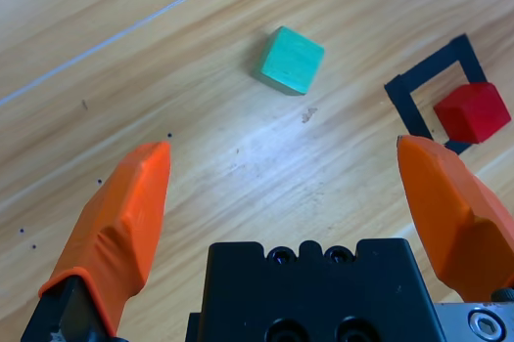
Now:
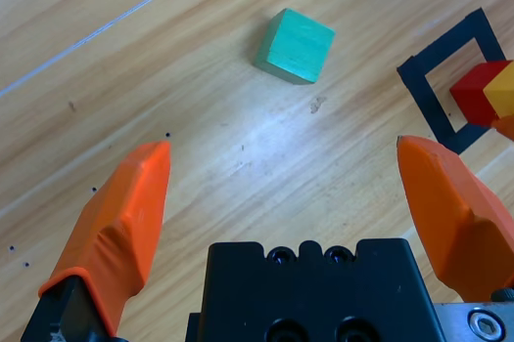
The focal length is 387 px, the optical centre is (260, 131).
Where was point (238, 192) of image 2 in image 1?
[231, 191]
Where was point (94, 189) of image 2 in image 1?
[99, 181]
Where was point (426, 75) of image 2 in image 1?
[411, 93]
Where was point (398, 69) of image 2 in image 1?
[385, 86]
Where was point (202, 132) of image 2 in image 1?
[200, 134]
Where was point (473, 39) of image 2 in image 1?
[457, 62]
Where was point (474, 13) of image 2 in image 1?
[458, 38]
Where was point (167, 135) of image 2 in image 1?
[169, 135]
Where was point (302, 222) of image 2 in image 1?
[289, 223]
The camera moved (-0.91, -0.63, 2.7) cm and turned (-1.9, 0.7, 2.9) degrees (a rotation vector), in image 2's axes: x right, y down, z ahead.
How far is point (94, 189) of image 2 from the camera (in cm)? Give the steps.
In image 1: (99, 181)
Lens distortion: small
Without the rotation = (99, 181) rotated by (1.9, -0.7, -2.9) degrees = (97, 176)
Parallax in y = 176 - 189 = -13 px
Pixels from centre = 176 - 131 = 45 px
Depth = (focal length * move down - pixels from centre * move ahead) / parallax = (387 * (-0.63) - 45 * 2.7) / (-13) = (-243.81 - 121.5) / (-13) = -365.31 / (-13) = 28.1 cm
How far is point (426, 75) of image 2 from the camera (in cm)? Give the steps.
In image 1: (411, 93)
Lens distortion: small
Without the rotation = (411, 93) rotated by (1.9, -0.7, -2.9) degrees = (404, 73)
Parallax in x = 404 - 426 = -22 px
Pixels from centre = 404 - 260 = 144 px
Depth = (focal length * move right - pixels from centre * move ahead) / parallax = (387 * (-0.91) - 144 * 2.7) / (-22) = (-352.17 - 388.8) / (-22) = -740.97 / (-22) = 33.7 cm
